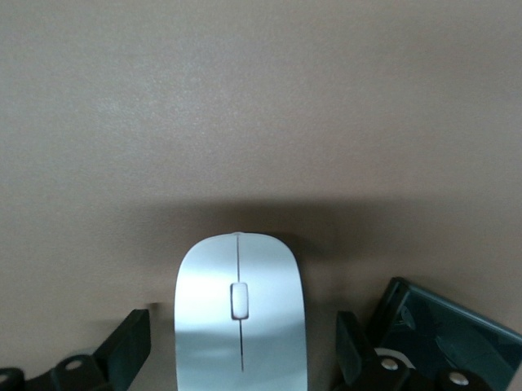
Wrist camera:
**Question:** What is the fingertip distance to the mouse? (Unit: meters)
**Answer:** 0.035

